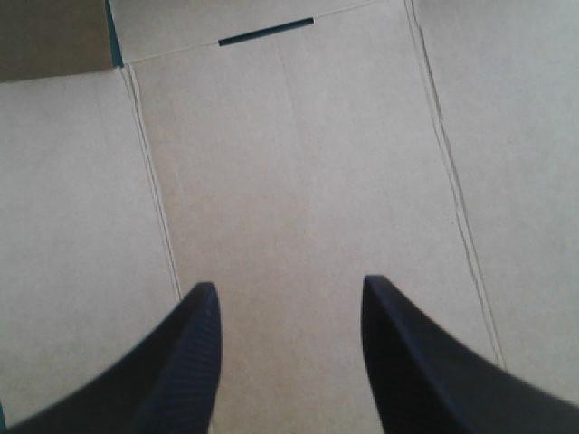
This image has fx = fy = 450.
[INFO] the point at (16,192) depth estimate: 27.8 cm
[INFO] the point at (523,89) depth estimate: 27.8 cm
[INFO] the point at (270,332) depth (from camera): 27.4 cm
[INFO] real distance the point at (523,89) to the point at (16,192): 31.7 cm
[INFO] Euclidean distance the point at (55,40) to the point at (456,176): 26.1 cm
